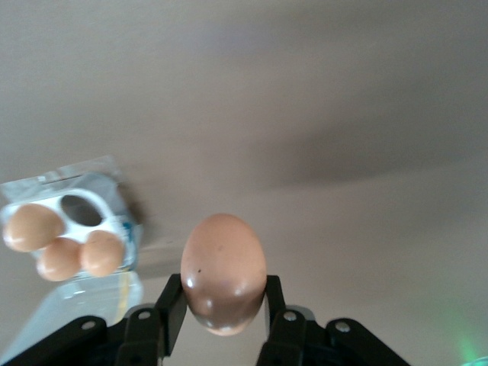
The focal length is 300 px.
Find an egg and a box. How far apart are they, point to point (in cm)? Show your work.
Egg: at (224, 271), depth ≈ 13.8 cm
Box: at (117, 220), depth ≈ 28.2 cm
Difference across the image ≈ 11.4 cm
Depth difference = 28.2 - 13.8 = 14.4 cm
Straight-line distance = sqrt(difference across the image^2 + depth difference^2) = sqrt(11.4^2 + 14.4^2) = 18.4 cm
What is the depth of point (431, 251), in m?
0.33
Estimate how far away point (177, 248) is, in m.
0.34
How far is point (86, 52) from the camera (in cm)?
22.7
